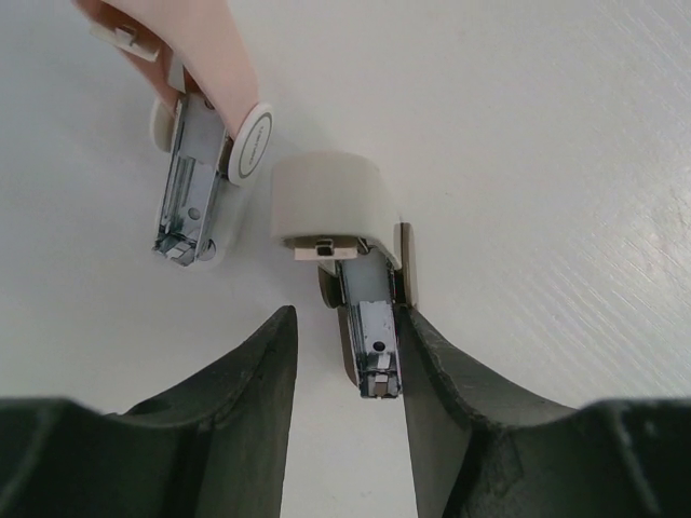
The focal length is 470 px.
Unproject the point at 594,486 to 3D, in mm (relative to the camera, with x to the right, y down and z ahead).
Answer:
(19, 17, 35)

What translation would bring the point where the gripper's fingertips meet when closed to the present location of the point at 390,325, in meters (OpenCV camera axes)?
(0.014, 0.003, 0.003)

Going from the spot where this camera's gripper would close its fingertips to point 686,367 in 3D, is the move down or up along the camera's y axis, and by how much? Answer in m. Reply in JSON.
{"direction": "down", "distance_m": 0.018}

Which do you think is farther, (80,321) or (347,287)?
(80,321)

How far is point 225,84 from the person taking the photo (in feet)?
0.351

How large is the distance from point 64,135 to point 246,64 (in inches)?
3.54

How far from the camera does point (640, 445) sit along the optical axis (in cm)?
3.2

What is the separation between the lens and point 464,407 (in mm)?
70

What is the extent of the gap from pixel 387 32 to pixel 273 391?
103mm

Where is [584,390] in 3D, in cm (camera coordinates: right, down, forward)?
(8.5, 4.7, 16.3)

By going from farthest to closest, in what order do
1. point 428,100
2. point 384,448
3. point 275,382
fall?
point 384,448, point 428,100, point 275,382

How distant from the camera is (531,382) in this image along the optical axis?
0.166 meters

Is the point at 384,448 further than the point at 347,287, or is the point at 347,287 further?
the point at 384,448

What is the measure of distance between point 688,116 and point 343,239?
102mm

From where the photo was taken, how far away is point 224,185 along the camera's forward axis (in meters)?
0.149

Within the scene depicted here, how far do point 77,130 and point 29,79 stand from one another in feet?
0.071

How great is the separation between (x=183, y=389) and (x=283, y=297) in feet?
0.288

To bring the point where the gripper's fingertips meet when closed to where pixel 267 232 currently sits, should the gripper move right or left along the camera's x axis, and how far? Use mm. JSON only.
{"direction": "left", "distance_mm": 28}

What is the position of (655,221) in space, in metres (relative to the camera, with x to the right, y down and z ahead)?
(0.094, -0.011, 0.139)

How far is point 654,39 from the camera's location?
122mm

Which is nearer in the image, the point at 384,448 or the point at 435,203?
the point at 435,203

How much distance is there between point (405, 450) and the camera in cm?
18.8

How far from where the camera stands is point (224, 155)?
0.439ft

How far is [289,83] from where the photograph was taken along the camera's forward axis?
0.472 feet

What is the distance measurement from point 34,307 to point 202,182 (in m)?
0.108

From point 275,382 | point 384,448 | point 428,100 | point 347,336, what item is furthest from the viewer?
point 384,448

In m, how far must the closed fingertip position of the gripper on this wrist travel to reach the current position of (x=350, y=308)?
0.004
